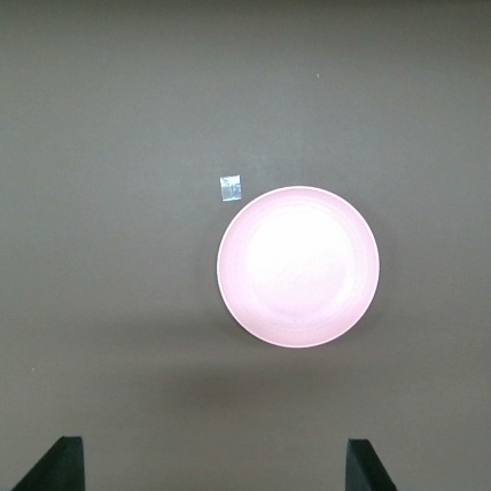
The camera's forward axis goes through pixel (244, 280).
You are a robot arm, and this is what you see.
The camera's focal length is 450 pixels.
- Suppose the fingertips of the gripper sit at the origin. Along the camera axes, x right, y down, z forward, where is the small pale scrap, in cm?
= (-0.8, -18.4, 39.1)
